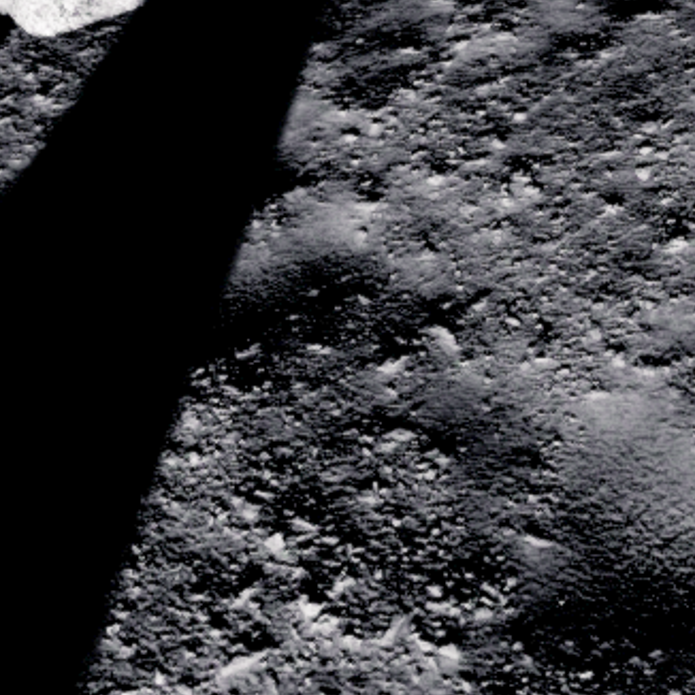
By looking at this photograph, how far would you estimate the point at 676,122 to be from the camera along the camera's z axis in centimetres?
305

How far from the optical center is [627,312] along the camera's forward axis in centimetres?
275

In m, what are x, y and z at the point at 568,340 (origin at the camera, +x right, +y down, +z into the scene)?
(0.94, -0.04, 2.80)

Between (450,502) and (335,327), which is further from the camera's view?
(335,327)

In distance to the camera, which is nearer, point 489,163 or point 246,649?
point 246,649

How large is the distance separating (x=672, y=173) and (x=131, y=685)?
3.12 m

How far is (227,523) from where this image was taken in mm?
2959

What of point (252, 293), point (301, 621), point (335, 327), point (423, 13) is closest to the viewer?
point (301, 621)

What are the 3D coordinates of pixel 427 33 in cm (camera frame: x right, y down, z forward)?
(49, -189, 399)

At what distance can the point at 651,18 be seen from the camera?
3386 millimetres

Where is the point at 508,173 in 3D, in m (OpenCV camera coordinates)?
(0.81, -0.87, 3.30)

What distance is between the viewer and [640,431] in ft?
8.28

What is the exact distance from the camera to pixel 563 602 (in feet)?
7.82

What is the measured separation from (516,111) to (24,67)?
3808 millimetres

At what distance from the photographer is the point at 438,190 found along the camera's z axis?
343 centimetres

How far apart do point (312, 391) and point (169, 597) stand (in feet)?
3.34

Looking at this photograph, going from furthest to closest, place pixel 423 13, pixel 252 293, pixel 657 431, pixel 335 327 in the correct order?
1. pixel 423 13
2. pixel 252 293
3. pixel 335 327
4. pixel 657 431

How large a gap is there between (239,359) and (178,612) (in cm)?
113

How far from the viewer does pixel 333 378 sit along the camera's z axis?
3.13 metres

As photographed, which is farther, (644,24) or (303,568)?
(644,24)

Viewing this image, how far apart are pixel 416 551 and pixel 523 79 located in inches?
98.0

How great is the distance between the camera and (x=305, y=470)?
2949 mm

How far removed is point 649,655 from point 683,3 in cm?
315
